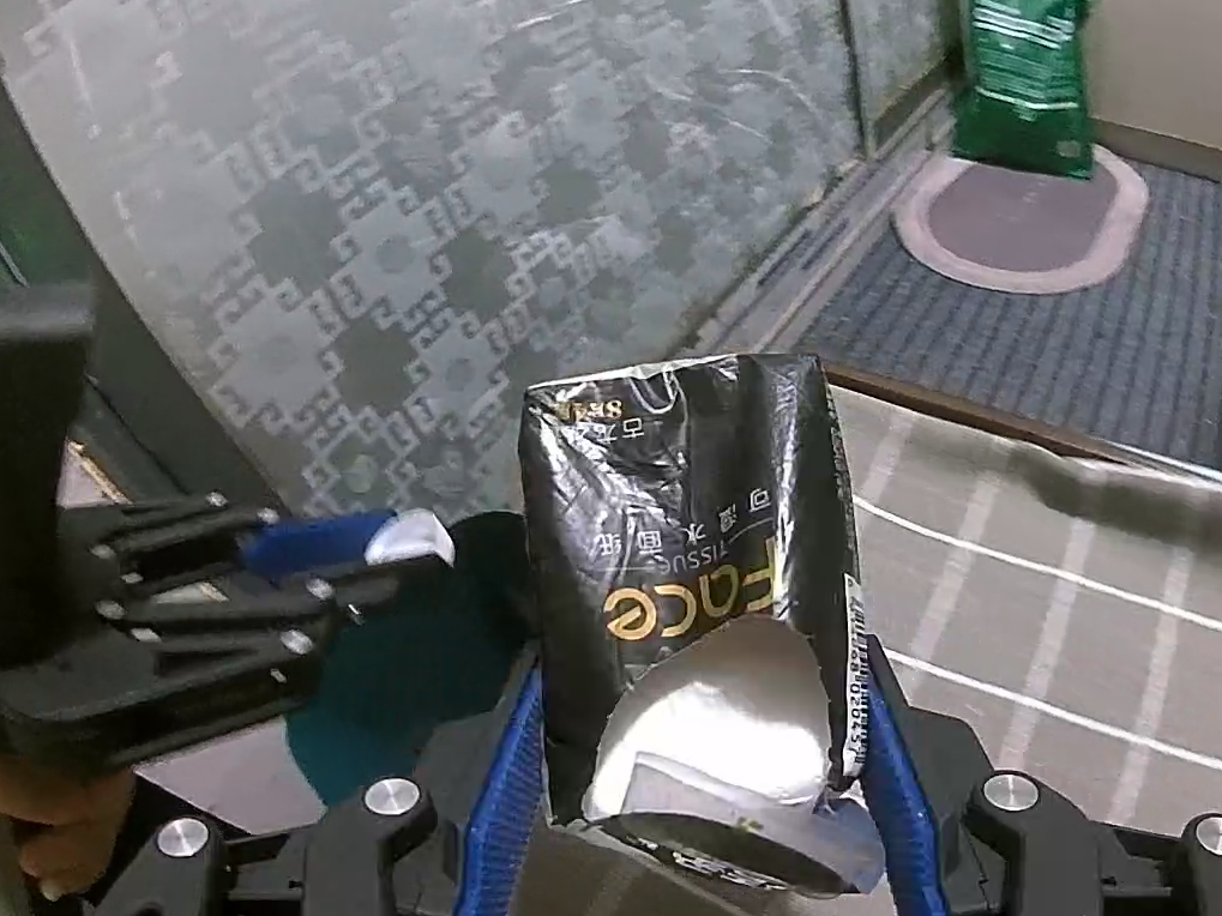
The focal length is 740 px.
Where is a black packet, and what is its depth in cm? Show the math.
Position in the image: (685, 494)
Edge pixels: (537, 600), (857, 572)
Apparent size = sqrt((857 - 537)^2 + (600 - 572)^2) = 321 px
Actual size: about 4.9 cm
Distance = focal length * actual size / apparent size = 740 * 4.9 / 321 = 11.3 cm
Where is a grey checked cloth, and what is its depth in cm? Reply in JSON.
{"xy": [1144, 700], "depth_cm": 15.7}
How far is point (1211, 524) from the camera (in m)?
0.174
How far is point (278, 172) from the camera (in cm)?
38.1
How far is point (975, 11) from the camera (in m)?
1.036
